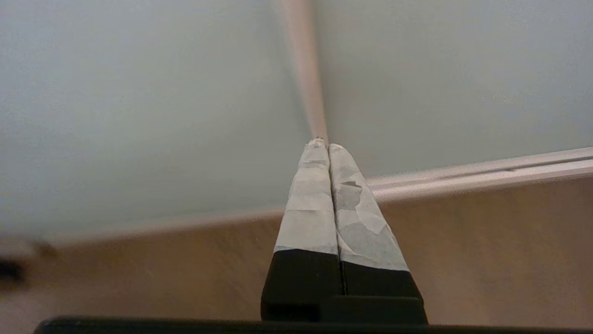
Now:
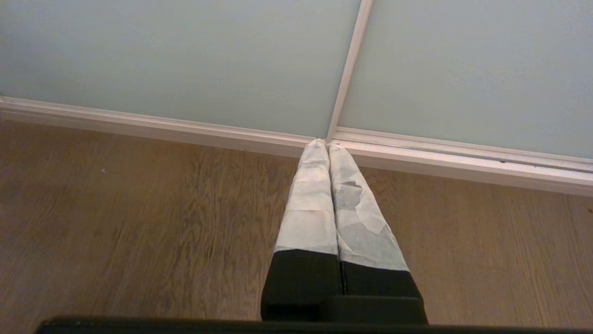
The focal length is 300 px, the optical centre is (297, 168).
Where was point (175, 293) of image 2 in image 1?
out of view
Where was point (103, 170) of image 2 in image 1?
[148, 272]
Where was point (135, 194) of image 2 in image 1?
[181, 288]
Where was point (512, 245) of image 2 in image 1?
[534, 247]
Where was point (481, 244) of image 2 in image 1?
[502, 255]
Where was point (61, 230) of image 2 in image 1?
out of view
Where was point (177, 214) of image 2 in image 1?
[221, 296]
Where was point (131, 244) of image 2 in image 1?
out of view
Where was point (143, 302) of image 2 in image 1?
out of view
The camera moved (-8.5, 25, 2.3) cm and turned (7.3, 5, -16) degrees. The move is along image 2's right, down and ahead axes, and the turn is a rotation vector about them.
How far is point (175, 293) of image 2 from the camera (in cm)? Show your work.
Same point in image 1: out of view, so can't triangulate
Depth ~ 62.4 cm
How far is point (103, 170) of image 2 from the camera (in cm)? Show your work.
Same point in image 1: (148, 272)
Lens distortion: small
With the camera's turn undone = (148, 272) rotated by (-7.3, -5, 16) degrees = (75, 269)
Shift in y = 269 - 170 = 99 px
Pixels from centre = 269 - 168 = 101 px
Depth = (focal length * move down - pixels from centre * move ahead) / shift = (300 * 25 - 101 * 2.3) / 99 = (7500 - 232.3) / 99 = 7267.7 / 99 = 73.4 cm
